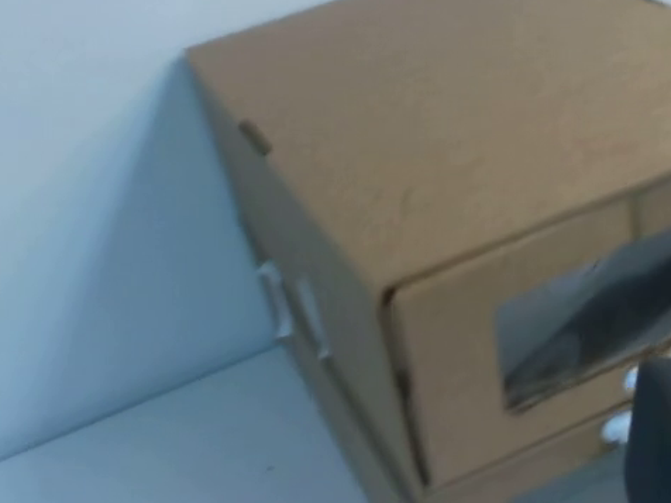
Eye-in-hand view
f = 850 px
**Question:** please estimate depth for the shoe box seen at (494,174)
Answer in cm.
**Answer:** Judging by eye, the shoe box seen at (494,174) is 44.9 centimeters from the camera.

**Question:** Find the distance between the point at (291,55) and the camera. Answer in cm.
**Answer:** The point at (291,55) sits 63.9 centimeters from the camera.

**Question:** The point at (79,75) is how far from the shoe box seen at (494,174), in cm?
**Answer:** Going straight from the shoe box seen at (494,174) to the point at (79,75) covers 35.2 centimeters.

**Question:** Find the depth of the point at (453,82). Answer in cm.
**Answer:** Looking through the camera, the point at (453,82) is about 54.7 centimeters away.

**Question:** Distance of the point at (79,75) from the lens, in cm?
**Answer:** The scene depth at the point at (79,75) is 65.1 centimeters.

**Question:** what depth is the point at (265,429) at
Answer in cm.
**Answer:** The range from the camera to the point at (265,429) is 74.7 centimeters.

